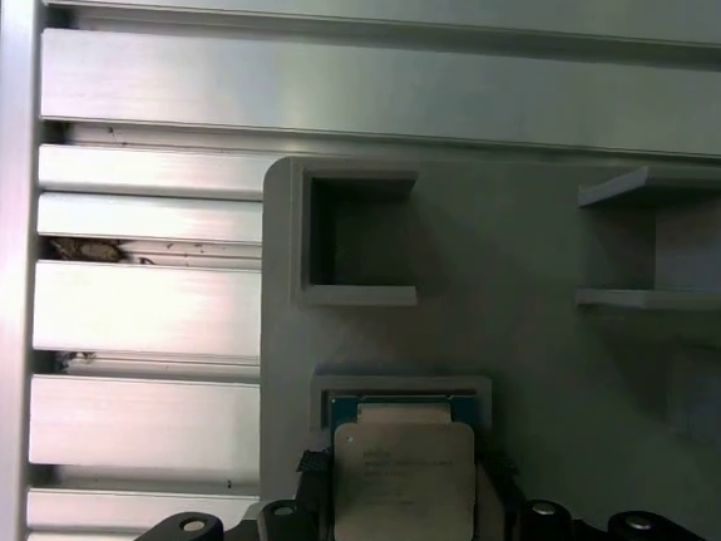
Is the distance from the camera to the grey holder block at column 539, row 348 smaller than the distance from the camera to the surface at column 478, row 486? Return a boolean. false
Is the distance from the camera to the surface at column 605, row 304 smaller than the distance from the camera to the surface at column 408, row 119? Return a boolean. true
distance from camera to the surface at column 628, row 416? 167 millimeters
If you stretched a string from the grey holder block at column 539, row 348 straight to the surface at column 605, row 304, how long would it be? 27 millimeters
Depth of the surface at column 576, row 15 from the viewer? 173 millimeters
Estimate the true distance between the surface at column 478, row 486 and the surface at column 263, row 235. 103 millimeters
